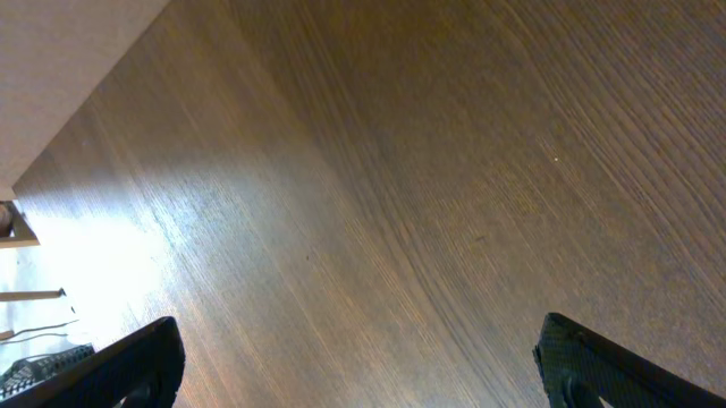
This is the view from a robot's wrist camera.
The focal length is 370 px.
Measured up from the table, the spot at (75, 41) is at two inches.
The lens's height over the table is twelve inches.
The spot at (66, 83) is one inch above the table.
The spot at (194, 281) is zero inches above the table.
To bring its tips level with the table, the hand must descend nine inches.
